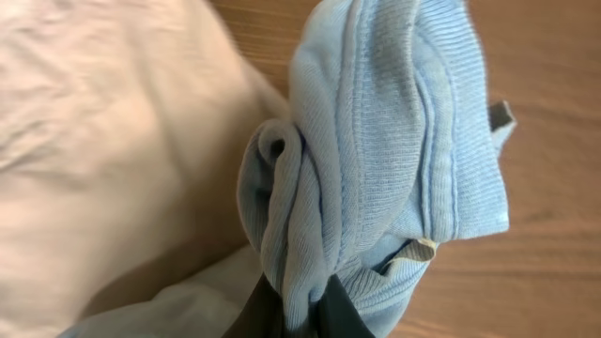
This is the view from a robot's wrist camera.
[request] Give me the depth of the spot at pixel (x=571, y=143). Measure in mm. Roughly is fine.
[reply] 272 millimeters
[request] Give me the depth of the spot at pixel (x=48, y=231). Measure in mm. Roughly is fine.
[reply] 257 millimeters
[request] Give me the depth of the spot at pixel (x=275, y=40). Measure in mm. Roughly is fine.
[reply] 276 millimeters
[request] Give me the depth of the spot at pixel (x=34, y=247). Measure in mm. Roughly is fine.
[reply] 255 millimeters
[request] Give me the depth of the spot at pixel (x=536, y=245). Measure in mm. Roughly is fine.
[reply] 272 millimeters
[request] Give me the depth of the spot at pixel (x=355, y=312). Measure in mm. Roughly is fine.
[reply] 64 millimeters
[request] Please tell me the depth of the spot at pixel (x=134, y=266) as seen from the camera. Measure in mm. Roughly is fine.
[reply] 261 millimeters
